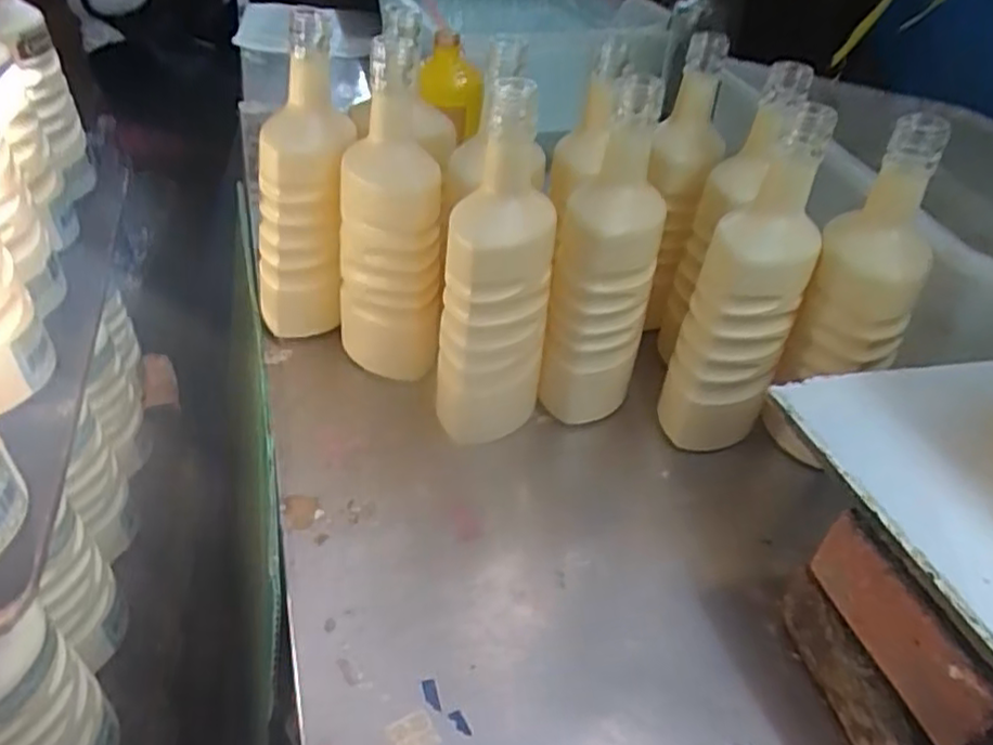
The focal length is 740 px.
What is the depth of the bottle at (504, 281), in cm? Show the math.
Edge pixels: (513, 77), (485, 443)
Actual size ≈ 25.5 cm
Size in the image = √((513 − 485)² + (443 − 77)²) = 367 px
Depth = focal length × actual size ÷ size in the image = 740 × 25.5 ÷ 367 = 51.4 cm
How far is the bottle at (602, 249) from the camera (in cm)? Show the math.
Edge pixels: (641, 75), (571, 425)
Actual size ≈ 26.3 cm
Size in the image = √((641 − 571)² + (425 − 75)²) = 357 px
Depth = focal length × actual size ÷ size in the image = 740 × 26.3 ÷ 357 = 54.5 cm
